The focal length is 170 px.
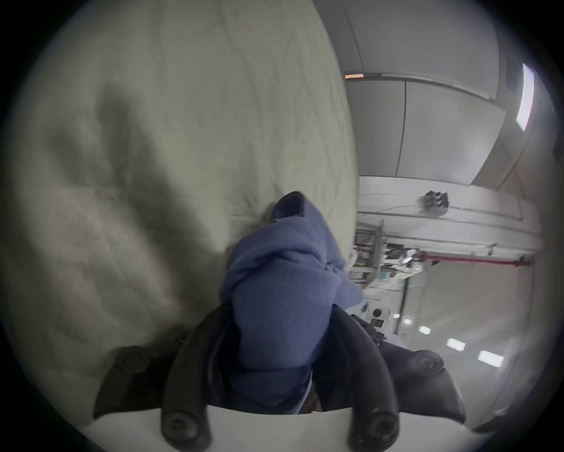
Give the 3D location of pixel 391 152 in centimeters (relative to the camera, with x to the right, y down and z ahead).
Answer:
(110.3, -74.9, 134.5)

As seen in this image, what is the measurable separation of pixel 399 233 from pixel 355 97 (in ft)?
6.528

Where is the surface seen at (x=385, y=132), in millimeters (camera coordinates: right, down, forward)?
(930, -849, 1163)

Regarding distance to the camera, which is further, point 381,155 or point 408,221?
point 408,221

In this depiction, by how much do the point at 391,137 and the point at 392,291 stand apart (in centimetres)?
518.6

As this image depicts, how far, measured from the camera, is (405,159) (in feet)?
4.426

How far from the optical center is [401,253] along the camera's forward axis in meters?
2.056

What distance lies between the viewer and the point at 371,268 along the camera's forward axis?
5.407ft

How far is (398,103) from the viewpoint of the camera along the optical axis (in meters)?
0.849

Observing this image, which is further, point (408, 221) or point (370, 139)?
point (408, 221)

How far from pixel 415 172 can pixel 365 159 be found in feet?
2.099

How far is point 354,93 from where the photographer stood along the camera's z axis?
0.931 meters

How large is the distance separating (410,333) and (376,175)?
17.513 ft

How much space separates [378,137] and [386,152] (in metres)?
0.215

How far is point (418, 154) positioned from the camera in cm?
120.7

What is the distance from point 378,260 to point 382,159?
1.090 meters

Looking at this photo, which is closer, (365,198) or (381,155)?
(381,155)

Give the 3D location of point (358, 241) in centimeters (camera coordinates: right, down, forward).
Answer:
(121.4, 23.8, 247.1)

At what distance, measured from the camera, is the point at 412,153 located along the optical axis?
1.230m

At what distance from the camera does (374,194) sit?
88.43 inches

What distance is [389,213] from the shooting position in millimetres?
2130
